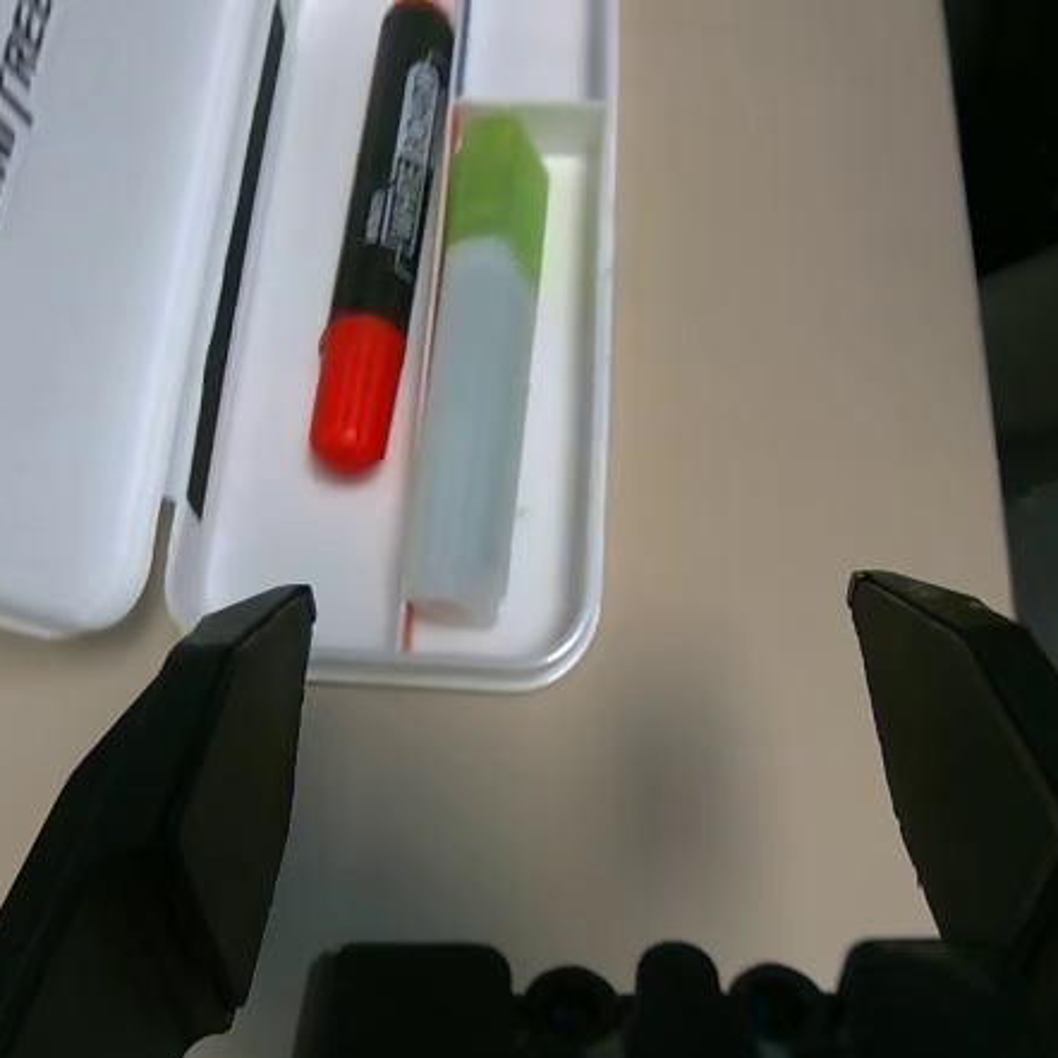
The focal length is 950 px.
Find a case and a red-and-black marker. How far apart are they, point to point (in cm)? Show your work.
Case: at (44, 221), depth ~ 17.9 cm
Red-and-black marker: at (410, 84), depth ~ 22.0 cm
Difference in the image plane ~ 8.1 cm
Depth difference = 22.0 - 17.9 = 4.1 cm
Straight-line distance = sqrt(difference in the image plane**2 + depth difference**2) = sqrt(8.1**2 + 4.1**2) = 9.1 cm
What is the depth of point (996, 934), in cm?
8.6
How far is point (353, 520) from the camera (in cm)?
19.8
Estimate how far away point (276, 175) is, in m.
0.226
